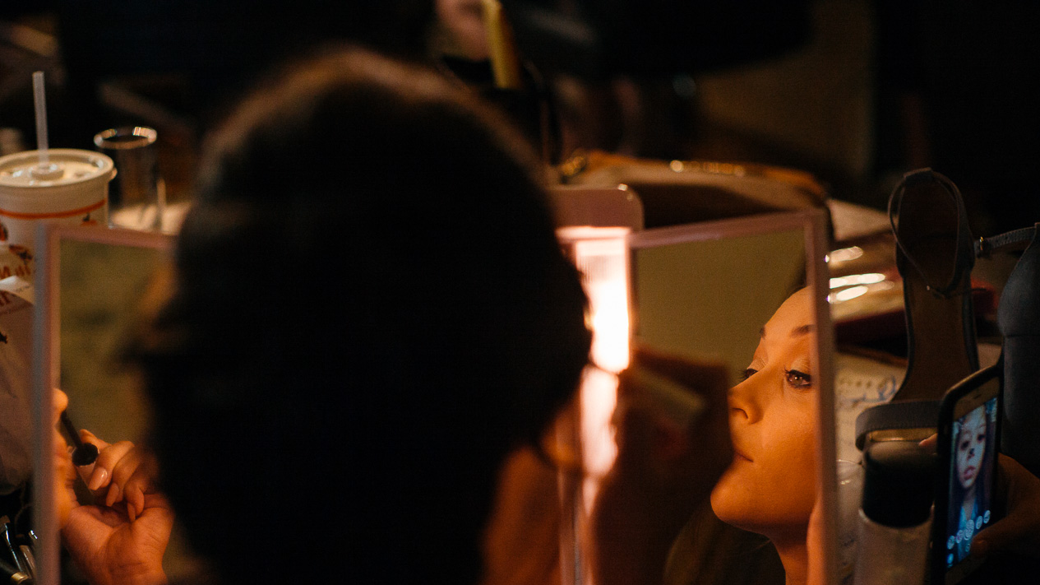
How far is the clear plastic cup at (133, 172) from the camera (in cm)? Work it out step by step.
Edges: (126, 126), (138, 227)
Actual size ~ 7.8 cm
Apparent size = sqrt((138 - 126)**2 + (227 - 126)**2) = 102 px
Focal length ~ 4580 px
Depth = focal length * actual size / apparent size = 4580 * 7.8 / 102 = 350.2 cm
